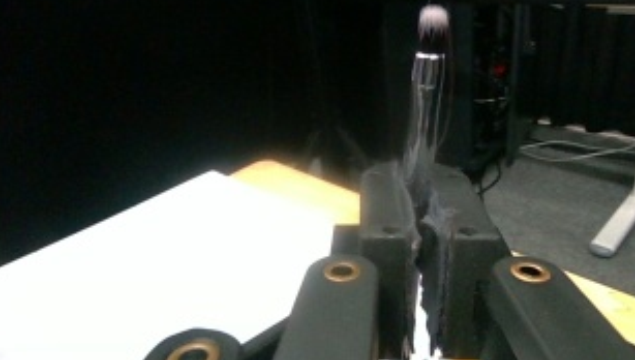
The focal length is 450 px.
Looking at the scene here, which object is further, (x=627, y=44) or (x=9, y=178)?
(x=627, y=44)

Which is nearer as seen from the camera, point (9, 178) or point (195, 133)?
point (9, 178)

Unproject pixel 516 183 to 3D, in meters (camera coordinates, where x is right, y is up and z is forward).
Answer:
(0.789, -0.012, 1.712)

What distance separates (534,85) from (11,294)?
2.056m

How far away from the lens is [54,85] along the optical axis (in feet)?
3.668

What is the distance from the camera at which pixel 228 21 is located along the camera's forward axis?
142.0cm

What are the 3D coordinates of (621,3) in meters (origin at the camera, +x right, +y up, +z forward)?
(0.590, 0.345, 0.812)

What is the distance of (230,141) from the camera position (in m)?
1.536

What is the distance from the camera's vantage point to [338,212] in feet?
1.949

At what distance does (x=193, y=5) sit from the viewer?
1321mm

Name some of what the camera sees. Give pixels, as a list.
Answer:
- brush (425, 90)

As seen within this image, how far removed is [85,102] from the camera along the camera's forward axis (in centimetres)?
117.6

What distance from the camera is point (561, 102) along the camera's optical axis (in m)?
1.979

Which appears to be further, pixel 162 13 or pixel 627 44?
pixel 627 44

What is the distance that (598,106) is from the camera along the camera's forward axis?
1.858 m

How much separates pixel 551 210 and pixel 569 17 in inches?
34.35

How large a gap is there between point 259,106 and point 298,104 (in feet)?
0.598

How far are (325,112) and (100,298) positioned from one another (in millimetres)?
1272
